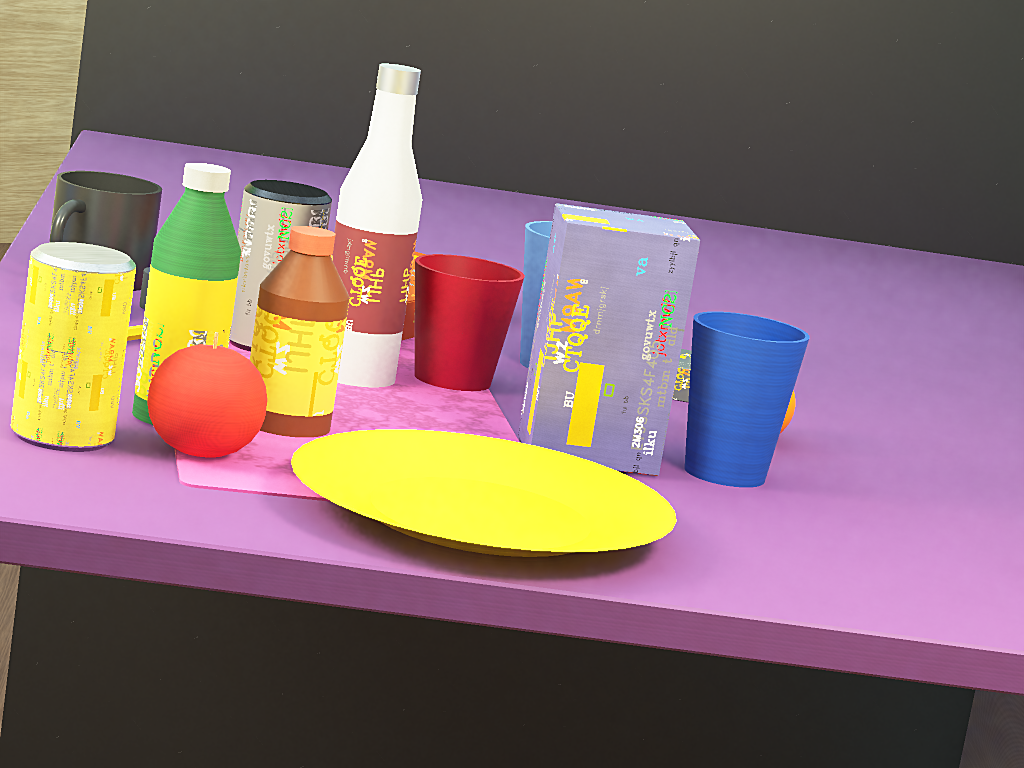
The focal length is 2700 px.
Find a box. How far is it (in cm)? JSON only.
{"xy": [609, 336], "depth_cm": 183.1}
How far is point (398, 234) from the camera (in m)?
1.950
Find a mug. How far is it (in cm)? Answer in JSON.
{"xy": [108, 214], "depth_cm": 213.4}
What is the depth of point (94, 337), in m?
1.686
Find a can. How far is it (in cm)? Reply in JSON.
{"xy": [72, 346], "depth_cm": 168.4}
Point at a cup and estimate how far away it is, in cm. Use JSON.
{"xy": [739, 394], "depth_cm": 184.9}
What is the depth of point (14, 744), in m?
3.017
